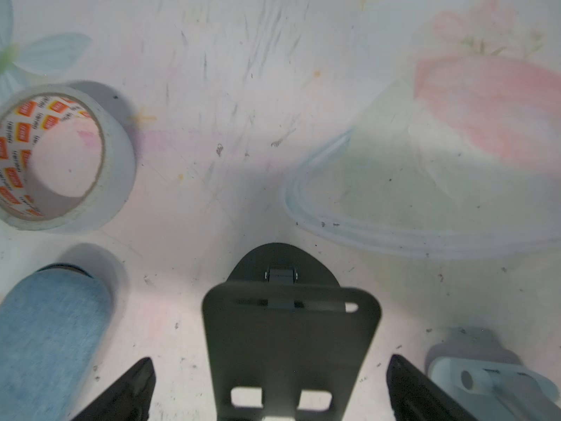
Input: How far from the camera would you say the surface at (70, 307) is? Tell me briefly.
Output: The camera depth at the surface at (70, 307) is 0.128 m.
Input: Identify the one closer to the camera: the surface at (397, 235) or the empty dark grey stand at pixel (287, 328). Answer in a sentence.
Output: The surface at (397, 235) and the empty dark grey stand at pixel (287, 328) differ in depth, and the closer of them is the empty dark grey stand at pixel (287, 328).
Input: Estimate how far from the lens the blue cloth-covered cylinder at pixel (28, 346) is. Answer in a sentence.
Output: The camera sees the blue cloth-covered cylinder at pixel (28, 346) at a depth of 0.120 m.
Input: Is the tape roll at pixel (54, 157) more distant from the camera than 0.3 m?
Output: no
